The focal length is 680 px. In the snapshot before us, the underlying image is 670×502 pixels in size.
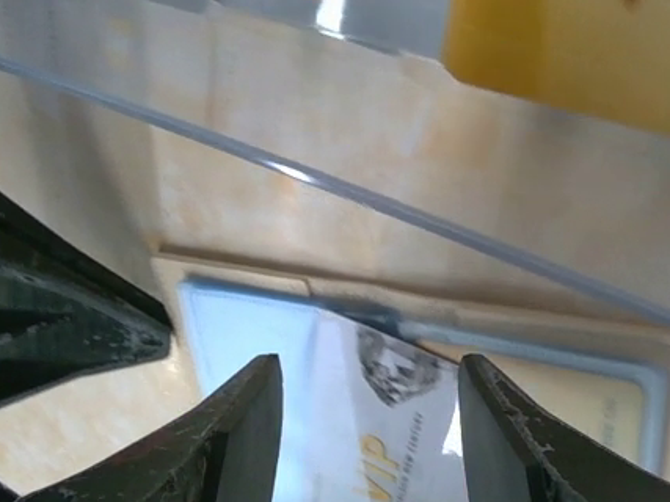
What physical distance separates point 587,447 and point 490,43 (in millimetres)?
68

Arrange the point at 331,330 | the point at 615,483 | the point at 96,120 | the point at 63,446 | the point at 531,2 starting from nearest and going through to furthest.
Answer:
the point at 615,483 < the point at 531,2 < the point at 331,330 < the point at 96,120 < the point at 63,446

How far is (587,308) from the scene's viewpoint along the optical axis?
14.6 cm

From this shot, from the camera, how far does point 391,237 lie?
0.166 m

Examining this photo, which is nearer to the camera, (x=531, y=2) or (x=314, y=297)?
(x=531, y=2)

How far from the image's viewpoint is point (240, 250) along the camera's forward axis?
0.644 ft

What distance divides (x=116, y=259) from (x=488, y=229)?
0.132m

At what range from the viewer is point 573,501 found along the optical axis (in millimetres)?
70

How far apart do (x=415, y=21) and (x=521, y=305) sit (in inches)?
2.66

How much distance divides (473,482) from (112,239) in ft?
0.488

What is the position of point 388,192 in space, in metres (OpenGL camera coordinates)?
(0.013, 0.014, -0.160)

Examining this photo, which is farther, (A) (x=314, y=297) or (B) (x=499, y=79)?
(A) (x=314, y=297)

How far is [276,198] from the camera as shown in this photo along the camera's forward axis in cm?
18.0

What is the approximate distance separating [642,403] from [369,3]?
0.343 feet

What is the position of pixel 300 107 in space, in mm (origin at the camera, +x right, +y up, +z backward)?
(-8, 34, -164)

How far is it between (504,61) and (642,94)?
23mm

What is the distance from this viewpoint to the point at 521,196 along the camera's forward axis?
0.143 metres

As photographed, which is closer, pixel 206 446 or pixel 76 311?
pixel 206 446

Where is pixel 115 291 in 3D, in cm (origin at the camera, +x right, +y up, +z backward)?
(-6.5, -1.2, -20.7)

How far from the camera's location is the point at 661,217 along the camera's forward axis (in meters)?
0.129

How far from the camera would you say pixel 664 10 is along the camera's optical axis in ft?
0.323

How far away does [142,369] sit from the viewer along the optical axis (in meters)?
0.251

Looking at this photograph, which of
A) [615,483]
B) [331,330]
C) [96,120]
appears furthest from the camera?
[96,120]
